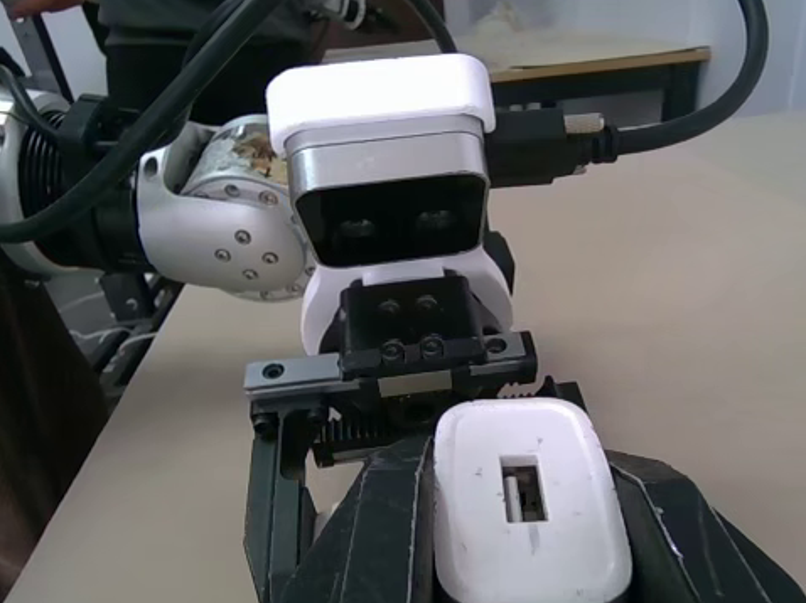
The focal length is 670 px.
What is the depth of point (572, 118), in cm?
15.7
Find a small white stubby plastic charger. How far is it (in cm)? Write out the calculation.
Location: (530, 533)
Endpoints: (446, 595), (628, 583)
Apparent size = √((628 − 446)² + (595 − 583)²) = 182 px
Real size ≈ 2.0 cm
Distance = focal length × real size / apparent size = 670 × 2.0 / 182 = 7.4 cm
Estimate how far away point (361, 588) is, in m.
0.063
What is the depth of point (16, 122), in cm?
23.5
